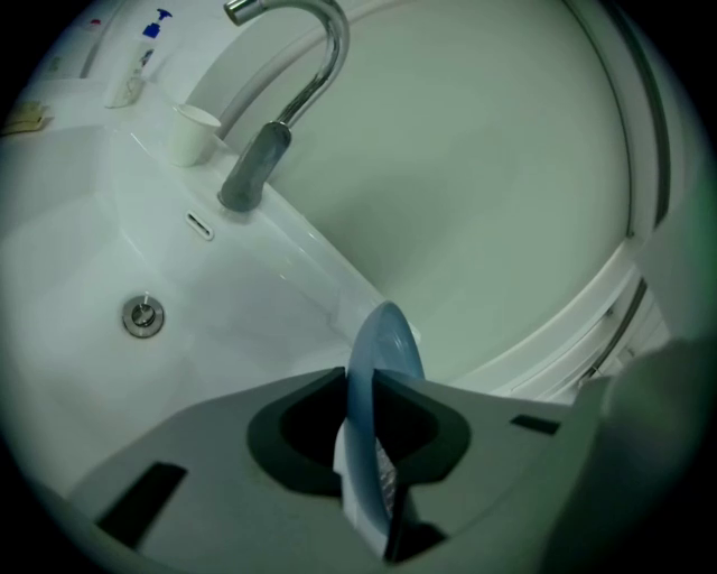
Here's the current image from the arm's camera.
For this image, determine the depth of the point at 446,348. Report lengths in m.
0.718
In terms of distance to the camera, which is greater: the point at 326,288 or the point at 449,256?
point at 449,256
Nearer to camera: the point at 473,228, or the point at 455,341?
point at 473,228
please estimate depth for the point at 439,327
Report lengths in m.
0.635
